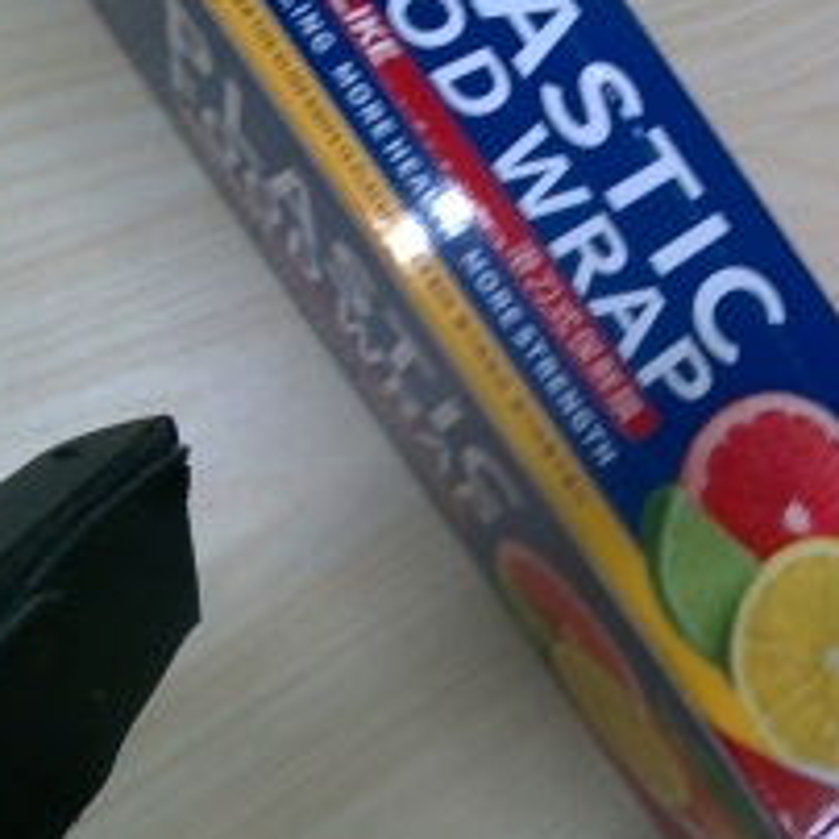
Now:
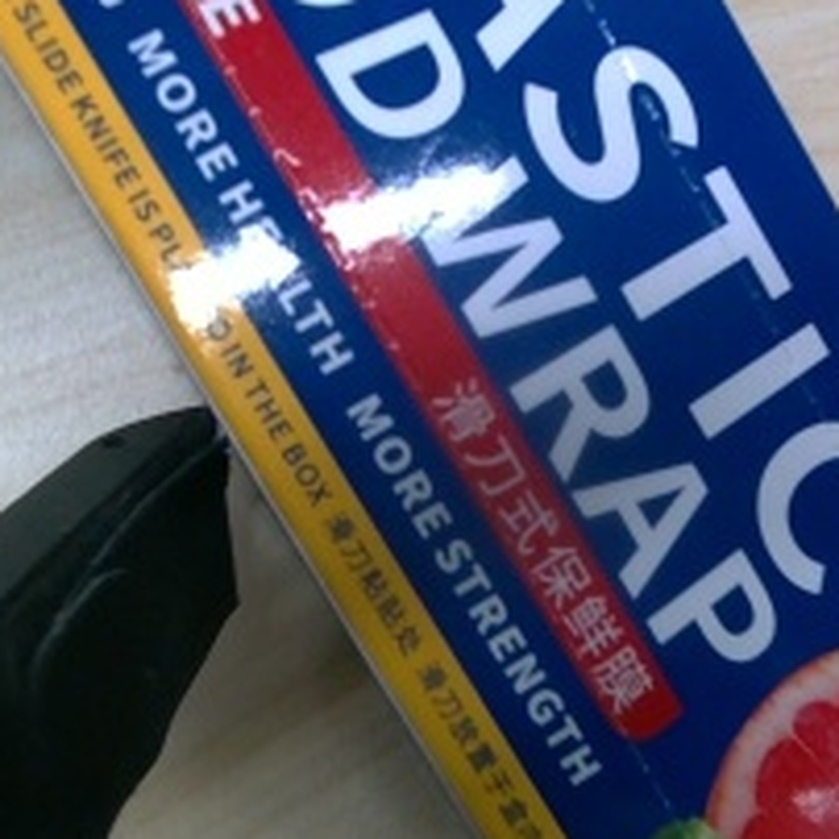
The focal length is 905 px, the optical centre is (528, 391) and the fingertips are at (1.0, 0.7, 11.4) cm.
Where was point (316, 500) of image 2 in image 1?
[448, 308]
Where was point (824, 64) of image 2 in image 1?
[735, 89]
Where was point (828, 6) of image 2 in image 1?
[733, 49]
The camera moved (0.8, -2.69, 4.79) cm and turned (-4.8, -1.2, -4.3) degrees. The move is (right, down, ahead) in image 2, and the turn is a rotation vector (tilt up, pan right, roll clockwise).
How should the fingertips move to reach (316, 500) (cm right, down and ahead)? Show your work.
Same point in image 1: (448, 308)
Lens distortion: small
Corrected for the turn = (448, 308) rotated by (4.8, 1.2, 4.3) degrees = (476, 226)
Disparity in y = 226 - 500 = -274 px
Pixels from centre = 226 - 391 = -165 px
Depth = (focal length * move down - pixels from centre * move ahead) / disparity = (905 * (-2.69) - (-165) * 4.79) / (-274) = (-2434.45 - (-790.35)) / (-274) = -1644.1 / (-274) = 6.0 cm
Right of the camera = (x - centre x) * depth / focal length = (316 - 528) * 6.0 / 905 = -1.4 cm
Down from the camera = (y - centre y) * depth / focal length = (500 - 391) * 6.0 / 905 = 0.7 cm
Offset = (right, down, depth) - fingertips = (-1.4, 0.7, 6.0) - (1.0, 0.7, 11.4) = (-2.4, 0.0, -5.4) cm
Between the fingers? no
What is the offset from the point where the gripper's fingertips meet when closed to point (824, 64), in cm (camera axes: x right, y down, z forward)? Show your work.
Same point in image 1: (735, 89)
Lens distortion: small
Corrected for the turn = (735, 89) rotated by (4.8, 1.2, 4.3) degrees = (788, 18)
Disparity in y = 18 - 64 = -46 px
Pixels from centre = 18 - 391 = -373 px
Depth = (focal length * move down - pixels from centre * move ahead) / disparity = (905 * (-2.69) - (-373) * 4.79) / (-46) = (-2434.45 - (-1786.67)) / (-46) = -647.78 / (-46) = 14.1 cm
Right of the camera = (x - centre x) * depth / focal length = (824 - 528) * 14.1 / 905 = 4.6 cm
Down from the camera = (y - centre y) * depth / focal length = (64 - 391) * 14.1 / 905 = -5.1 cm
Offset = (right, down, depth) - fingertips = (4.6, -5.1, 14.1) - (1.0, 0.7, 11.4) = (3.6, -5.8, 2.7) cm
Between the fingers? no
